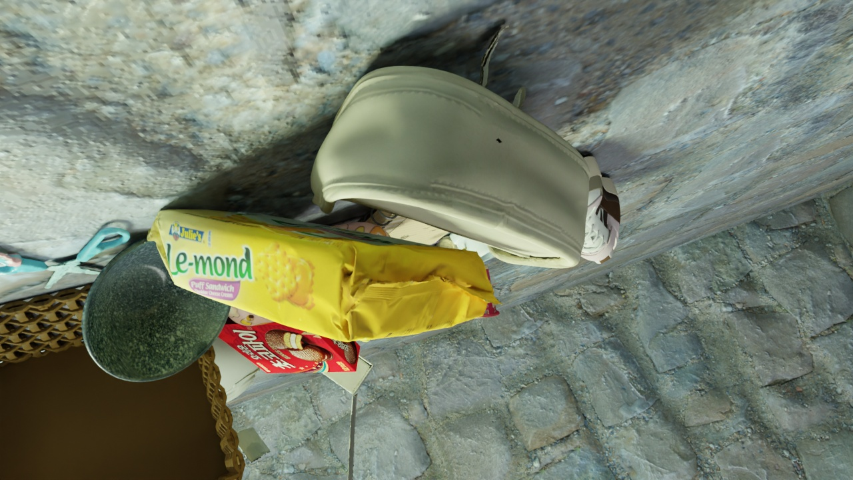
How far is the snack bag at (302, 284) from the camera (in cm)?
47.5
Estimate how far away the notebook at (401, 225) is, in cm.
70.7
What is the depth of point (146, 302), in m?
0.52
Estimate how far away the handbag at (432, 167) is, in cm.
46.2
